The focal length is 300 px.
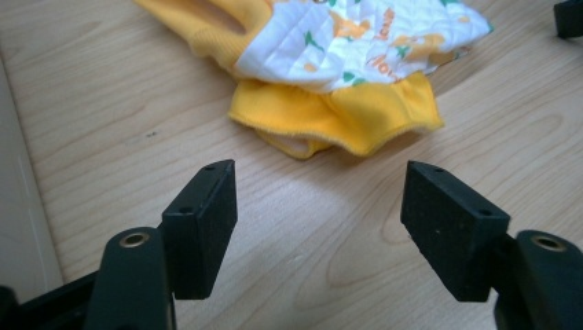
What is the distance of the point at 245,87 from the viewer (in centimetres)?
14.5

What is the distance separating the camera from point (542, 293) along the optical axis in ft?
0.161

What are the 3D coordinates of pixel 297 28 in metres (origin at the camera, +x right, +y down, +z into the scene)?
(0.003, -0.065, 0.142)

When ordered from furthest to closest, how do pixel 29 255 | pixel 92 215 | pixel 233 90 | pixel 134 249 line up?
pixel 233 90, pixel 92 215, pixel 29 255, pixel 134 249

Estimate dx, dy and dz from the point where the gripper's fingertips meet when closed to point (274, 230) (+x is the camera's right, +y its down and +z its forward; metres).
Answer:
(-0.017, 0.020, 0.014)

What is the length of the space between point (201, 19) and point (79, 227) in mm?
128

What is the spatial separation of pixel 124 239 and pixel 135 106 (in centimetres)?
12.0

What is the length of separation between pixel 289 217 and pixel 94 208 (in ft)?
0.286

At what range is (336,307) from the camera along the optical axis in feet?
0.369

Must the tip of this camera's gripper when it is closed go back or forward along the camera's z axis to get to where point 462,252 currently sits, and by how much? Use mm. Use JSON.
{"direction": "back", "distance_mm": 44}

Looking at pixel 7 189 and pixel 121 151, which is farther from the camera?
pixel 121 151

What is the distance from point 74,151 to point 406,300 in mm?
166

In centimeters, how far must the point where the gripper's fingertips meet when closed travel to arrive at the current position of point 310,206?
2.2

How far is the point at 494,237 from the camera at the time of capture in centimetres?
6.6

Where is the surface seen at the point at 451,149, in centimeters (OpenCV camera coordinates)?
(8.0, -0.8, 14.9)

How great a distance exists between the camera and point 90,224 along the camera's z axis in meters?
0.128

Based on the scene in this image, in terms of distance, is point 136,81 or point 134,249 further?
point 136,81

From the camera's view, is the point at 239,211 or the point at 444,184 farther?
the point at 239,211

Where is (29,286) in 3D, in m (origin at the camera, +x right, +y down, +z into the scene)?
(-0.084, 0.039, 0.095)

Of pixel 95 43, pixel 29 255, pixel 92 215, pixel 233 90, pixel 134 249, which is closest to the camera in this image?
pixel 134 249

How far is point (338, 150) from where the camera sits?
0.484 ft

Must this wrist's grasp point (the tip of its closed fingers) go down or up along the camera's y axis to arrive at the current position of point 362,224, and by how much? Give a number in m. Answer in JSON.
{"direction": "down", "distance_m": 0.018}

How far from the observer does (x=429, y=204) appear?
0.272 ft

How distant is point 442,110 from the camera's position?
162 mm

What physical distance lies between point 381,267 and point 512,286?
2.44 inches

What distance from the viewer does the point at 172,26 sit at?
0.581 ft

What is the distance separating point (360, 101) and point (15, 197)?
140mm
